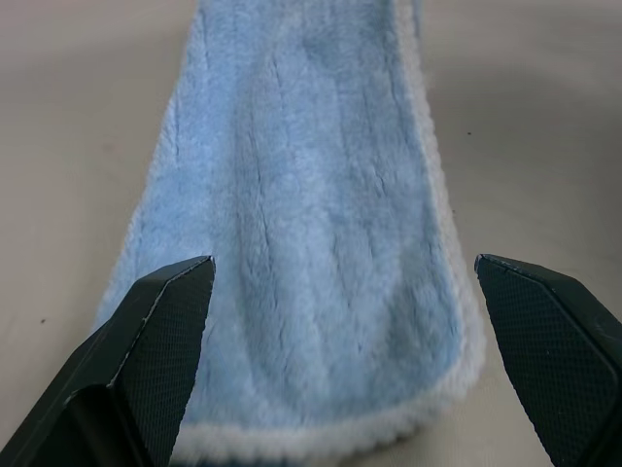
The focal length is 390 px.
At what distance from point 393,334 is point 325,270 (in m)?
0.028

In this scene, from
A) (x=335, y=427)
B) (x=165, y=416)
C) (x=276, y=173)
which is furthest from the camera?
(x=276, y=173)

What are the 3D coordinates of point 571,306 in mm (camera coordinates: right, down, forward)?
(47, 13, 68)

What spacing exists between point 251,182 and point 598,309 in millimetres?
110

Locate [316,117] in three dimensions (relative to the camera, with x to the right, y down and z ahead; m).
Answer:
(0.002, -0.047, 0.152)

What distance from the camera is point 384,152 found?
143 millimetres

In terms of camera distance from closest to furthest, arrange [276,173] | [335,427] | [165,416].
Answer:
[165,416]
[335,427]
[276,173]

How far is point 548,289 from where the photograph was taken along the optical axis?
7.4 centimetres

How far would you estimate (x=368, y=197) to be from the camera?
0.443 ft

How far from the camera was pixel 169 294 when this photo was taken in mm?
74

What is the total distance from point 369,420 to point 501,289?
0.048 m

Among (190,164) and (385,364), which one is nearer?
(385,364)

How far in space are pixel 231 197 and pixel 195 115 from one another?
0.051m

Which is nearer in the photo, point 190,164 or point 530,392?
point 530,392

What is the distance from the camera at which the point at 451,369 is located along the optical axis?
0.103 m

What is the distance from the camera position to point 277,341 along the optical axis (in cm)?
10.9

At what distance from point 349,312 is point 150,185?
3.80 inches

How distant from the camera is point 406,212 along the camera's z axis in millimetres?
131

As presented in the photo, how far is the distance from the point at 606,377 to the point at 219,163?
135 mm

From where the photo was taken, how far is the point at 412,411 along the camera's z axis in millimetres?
101

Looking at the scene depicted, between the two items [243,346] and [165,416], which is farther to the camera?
[243,346]

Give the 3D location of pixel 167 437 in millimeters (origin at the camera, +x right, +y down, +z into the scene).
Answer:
(-27, 38, 71)

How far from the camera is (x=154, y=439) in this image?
6.6 centimetres
